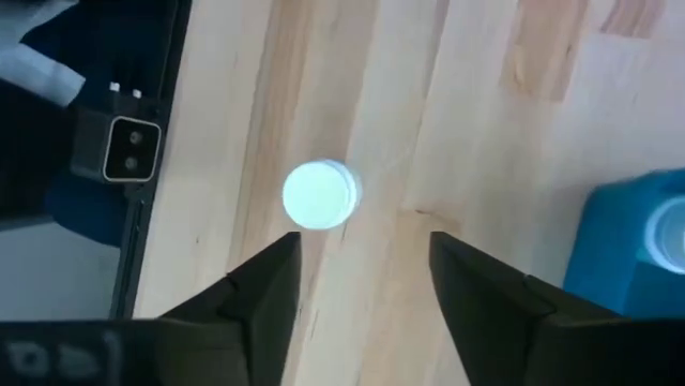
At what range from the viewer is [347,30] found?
0.251 m

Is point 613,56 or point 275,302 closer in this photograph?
point 275,302

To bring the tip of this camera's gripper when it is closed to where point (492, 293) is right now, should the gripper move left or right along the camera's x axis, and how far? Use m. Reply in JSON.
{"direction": "right", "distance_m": 0.020}

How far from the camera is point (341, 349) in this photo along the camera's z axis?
260 millimetres

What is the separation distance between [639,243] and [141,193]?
1.066ft

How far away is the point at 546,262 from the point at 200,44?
29.7 cm

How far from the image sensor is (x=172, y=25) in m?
0.269

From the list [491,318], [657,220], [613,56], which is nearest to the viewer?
[491,318]

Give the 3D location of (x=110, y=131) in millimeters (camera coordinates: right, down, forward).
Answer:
(-146, -38, 221)

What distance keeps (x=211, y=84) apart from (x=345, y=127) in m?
0.109

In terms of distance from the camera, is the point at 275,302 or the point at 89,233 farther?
the point at 89,233

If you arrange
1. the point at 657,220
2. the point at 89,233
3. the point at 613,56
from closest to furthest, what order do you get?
the point at 657,220, the point at 613,56, the point at 89,233

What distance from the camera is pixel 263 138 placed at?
0.860 feet

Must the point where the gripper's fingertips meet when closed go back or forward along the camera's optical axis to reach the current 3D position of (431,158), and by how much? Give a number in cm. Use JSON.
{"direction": "forward", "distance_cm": 13.7}

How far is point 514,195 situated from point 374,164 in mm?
98

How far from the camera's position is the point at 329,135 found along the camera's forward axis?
0.837 feet

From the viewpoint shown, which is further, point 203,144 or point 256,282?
point 203,144

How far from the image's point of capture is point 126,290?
288mm

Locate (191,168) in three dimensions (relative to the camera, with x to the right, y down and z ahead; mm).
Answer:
(-116, -17, 271)

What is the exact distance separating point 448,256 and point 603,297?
6.28 inches

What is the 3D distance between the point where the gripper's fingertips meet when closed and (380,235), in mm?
145

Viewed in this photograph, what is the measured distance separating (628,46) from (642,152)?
0.228ft

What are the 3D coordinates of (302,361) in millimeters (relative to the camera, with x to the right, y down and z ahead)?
(-29, 130, 266)

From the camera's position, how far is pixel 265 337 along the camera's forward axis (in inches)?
2.83

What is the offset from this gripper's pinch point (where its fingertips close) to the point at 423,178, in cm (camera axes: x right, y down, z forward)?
(4.8, -2.8, 13.8)

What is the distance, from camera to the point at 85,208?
0.967 ft

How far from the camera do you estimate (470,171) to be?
0.795ft
